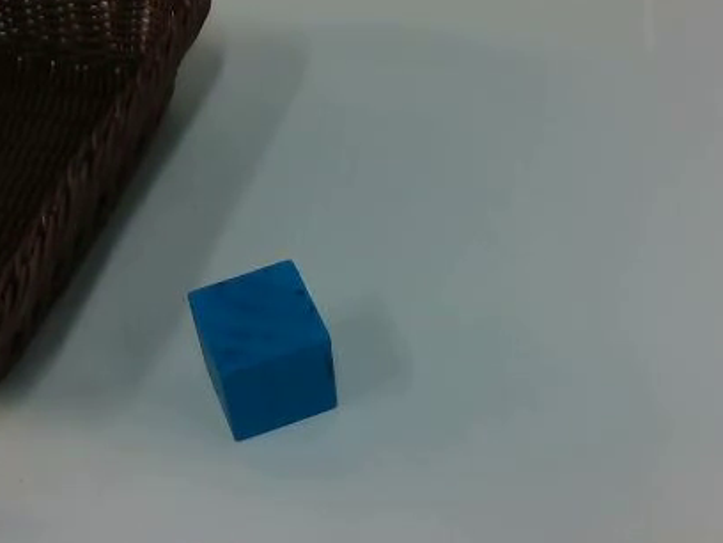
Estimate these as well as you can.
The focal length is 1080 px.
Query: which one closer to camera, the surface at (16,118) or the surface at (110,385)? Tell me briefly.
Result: The surface at (110,385), I think.
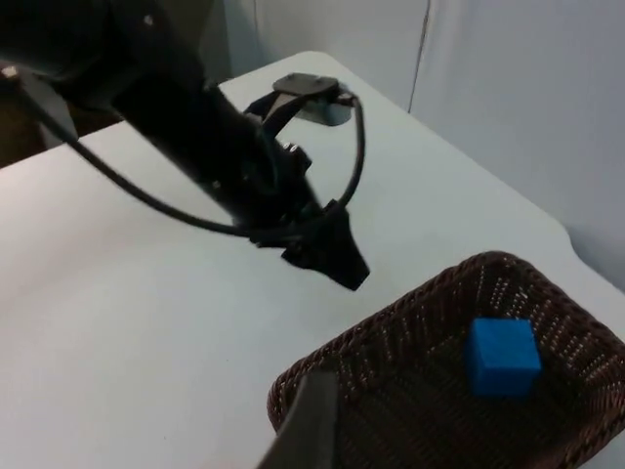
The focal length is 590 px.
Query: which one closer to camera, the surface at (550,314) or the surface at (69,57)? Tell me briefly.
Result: The surface at (69,57), I think.
